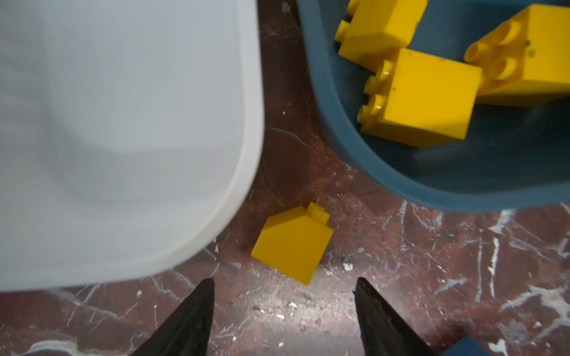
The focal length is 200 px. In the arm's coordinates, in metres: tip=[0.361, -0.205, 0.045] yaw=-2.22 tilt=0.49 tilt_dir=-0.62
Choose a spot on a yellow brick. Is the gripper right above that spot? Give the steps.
Yellow brick: pixel (420, 89)
Spot straight below the gripper: (282, 262)
Offset right in the picture ≈ 0.065 m
Offset up in the picture ≈ 0.088 m
Picture right, in the arm's axes = (cos(yaw), sin(yaw)) = (cos(-2.22), sin(-2.22)) = (-0.605, -0.797)
Picture up, in the arm's axes = (-sin(yaw), cos(yaw)) = (0.797, -0.605)
Move = offset right × picture right + offset up × picture up = 0.065 × (-0.605, -0.797) + 0.088 × (0.797, -0.605) = (0.031, -0.105) m
New position = tip + move = (0.361, -0.205) + (0.031, -0.105) = (0.392, -0.310) m
Distance to move = √(0.031² + (-0.105)²) = 0.109 m
Lined up (within 0.02 m)? 0.109 ≥ 0.02, so no
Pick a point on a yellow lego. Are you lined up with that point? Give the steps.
Yellow lego: pixel (295, 234)
Spot straight below the gripper: (282, 262)
Offset right in the picture ≈ 0.008 m
Offset up in the picture ≈ 0.025 m
Picture right, in the arm's axes = (cos(yaw), sin(yaw)) = (cos(-2.22), sin(-2.22)) = (-0.605, -0.797)
Picture up, in the arm's axes = (-sin(yaw), cos(yaw)) = (0.797, -0.605)
Move = offset right × picture right + offset up × picture up = 0.008 × (-0.605, -0.797) + 0.025 × (0.797, -0.605) = (0.015, -0.022) m
New position = tip + move = (0.361, -0.205) + (0.015, -0.022) = (0.376, -0.227) m
Distance to move = √(0.015² + (-0.022)²) = 0.027 m
Lined up (within 0.02 m)? 0.027 ≥ 0.02, so no
